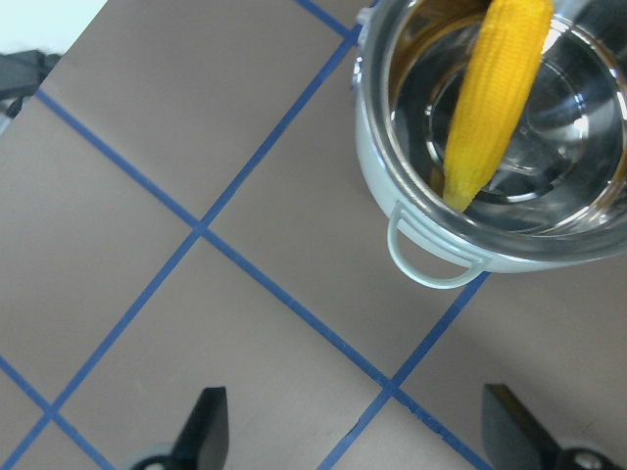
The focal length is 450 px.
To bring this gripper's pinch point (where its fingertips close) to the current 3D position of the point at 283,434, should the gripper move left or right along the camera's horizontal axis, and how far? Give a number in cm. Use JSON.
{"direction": "left", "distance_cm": 4.4}

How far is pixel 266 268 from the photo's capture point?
43.6 cm

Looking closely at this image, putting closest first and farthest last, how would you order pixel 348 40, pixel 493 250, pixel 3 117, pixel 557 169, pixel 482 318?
1. pixel 493 250
2. pixel 557 169
3. pixel 482 318
4. pixel 348 40
5. pixel 3 117

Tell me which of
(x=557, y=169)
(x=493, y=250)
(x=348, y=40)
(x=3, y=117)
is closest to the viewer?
(x=493, y=250)

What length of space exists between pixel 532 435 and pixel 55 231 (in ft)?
1.569

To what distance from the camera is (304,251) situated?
1.424 ft

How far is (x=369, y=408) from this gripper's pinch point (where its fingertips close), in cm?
27.8

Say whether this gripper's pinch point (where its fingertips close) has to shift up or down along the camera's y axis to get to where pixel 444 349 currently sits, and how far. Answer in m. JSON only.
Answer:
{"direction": "down", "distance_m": 0.046}

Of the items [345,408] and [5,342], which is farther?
[5,342]

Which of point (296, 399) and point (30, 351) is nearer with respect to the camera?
point (296, 399)

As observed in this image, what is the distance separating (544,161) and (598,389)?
20.7cm

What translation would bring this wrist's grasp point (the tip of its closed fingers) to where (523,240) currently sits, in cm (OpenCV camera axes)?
(11.9, -5.5, 12.8)

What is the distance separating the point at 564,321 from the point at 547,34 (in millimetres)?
243

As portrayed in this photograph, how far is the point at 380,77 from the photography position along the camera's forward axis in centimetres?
30.7

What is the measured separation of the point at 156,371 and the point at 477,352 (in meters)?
0.304

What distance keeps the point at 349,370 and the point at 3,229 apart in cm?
38.3

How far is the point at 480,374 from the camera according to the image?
0.409 m

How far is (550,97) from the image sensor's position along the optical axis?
382 mm

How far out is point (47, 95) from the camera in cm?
47.5

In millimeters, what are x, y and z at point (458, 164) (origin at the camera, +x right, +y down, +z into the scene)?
(106, -53, 342)

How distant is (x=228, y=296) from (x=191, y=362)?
73 millimetres

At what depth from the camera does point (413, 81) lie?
385mm

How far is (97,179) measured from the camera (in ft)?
1.517

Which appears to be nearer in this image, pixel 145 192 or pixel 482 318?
pixel 482 318

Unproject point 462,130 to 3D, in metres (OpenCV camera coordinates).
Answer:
(0.109, -0.078, 0.342)

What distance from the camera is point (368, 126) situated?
29.9cm

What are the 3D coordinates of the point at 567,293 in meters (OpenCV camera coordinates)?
(0.224, 0.053, 0.406)
